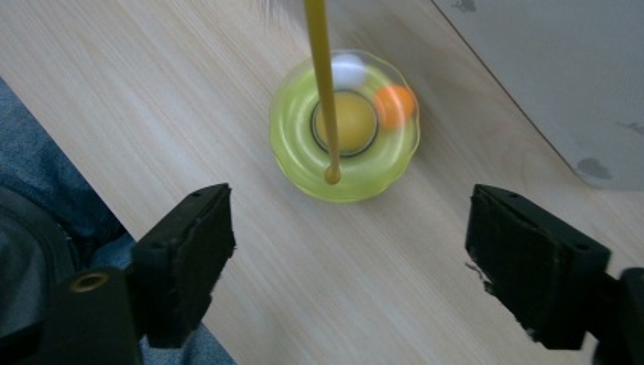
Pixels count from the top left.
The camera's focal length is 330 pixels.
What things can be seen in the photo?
A round green item with an orange and a white ball-like shape in it, a thin yellow stick, a grey panel, black gripper fingers and some blue denim.
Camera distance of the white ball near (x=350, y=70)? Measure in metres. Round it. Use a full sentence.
Measured from the camera, the white ball near (x=350, y=70) is 0.17 metres away.
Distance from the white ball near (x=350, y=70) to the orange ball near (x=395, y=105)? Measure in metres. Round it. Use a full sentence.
The distance of the orange ball near (x=395, y=105) from the white ball near (x=350, y=70) is about 0.03 metres.
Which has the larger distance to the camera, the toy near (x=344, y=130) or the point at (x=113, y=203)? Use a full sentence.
Depth comparison of the toy near (x=344, y=130) and the point at (x=113, y=203): the farther is the point at (x=113, y=203).
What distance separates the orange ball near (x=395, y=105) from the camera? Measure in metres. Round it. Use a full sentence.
From where the picture was taken, the orange ball near (x=395, y=105) is about 0.17 metres away.
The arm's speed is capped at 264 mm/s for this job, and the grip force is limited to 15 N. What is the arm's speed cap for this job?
264 mm/s
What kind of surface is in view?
A light wood-grain surface
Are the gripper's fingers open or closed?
The gripper's fingers are open, with a wide gap between them.
